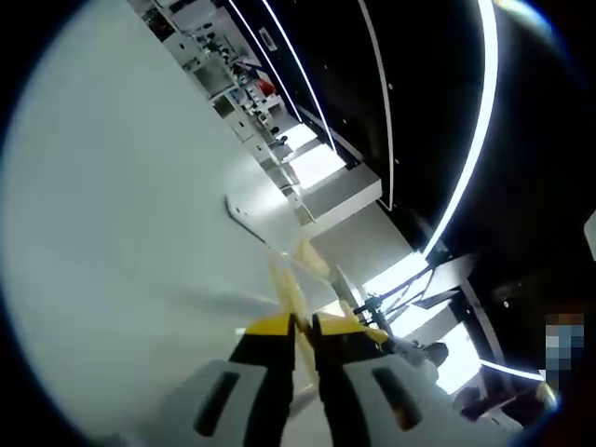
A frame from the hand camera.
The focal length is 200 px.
- Now find how far point 331,67 is from point 448,269. Report lengths in m. Tell me briefly.
- The estimated distance from point 331,67 to point 448,269 is 4.14 m.
- Which object has the greater depth, point 291,172 or point 446,131? Tell me briefly.
- Of the two, point 291,172 and point 446,131, the farther is point 291,172.
- In the actual world, point 223,109 is how far from point 143,168? Report lengths in m. Tell me briefly.
- distance from point 223,109 to point 143,168 is roughly 2.38 m
- Camera distance of point 331,67? Report lengths in m. Tell me briefly.
- The depth of point 331,67 is 3.07 m.
- Next: point 448,269 or point 434,211, which is closer to the camera? Tell me briefly.
- The nearer to the camera, of point 448,269 and point 434,211, is point 448,269.
- Which one is deeper in the image, point 143,168 or point 223,109? Tell me briefly.
- Checking point 223,109 against point 143,168, the farther from the camera turns out to be point 223,109.
